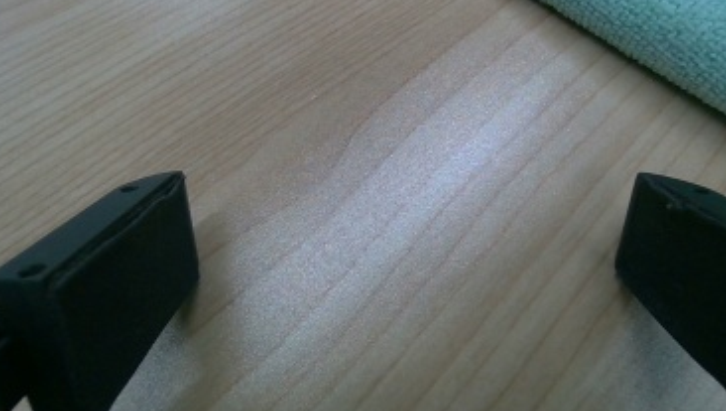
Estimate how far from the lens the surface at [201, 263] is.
approx. 3.9 inches
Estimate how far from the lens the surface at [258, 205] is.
approx. 4.1 inches
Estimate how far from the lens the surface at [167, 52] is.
approx. 4.7 inches
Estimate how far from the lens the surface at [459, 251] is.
approx. 3.9 inches
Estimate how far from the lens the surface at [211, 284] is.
approx. 3.8 inches
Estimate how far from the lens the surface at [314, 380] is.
approx. 3.5 inches
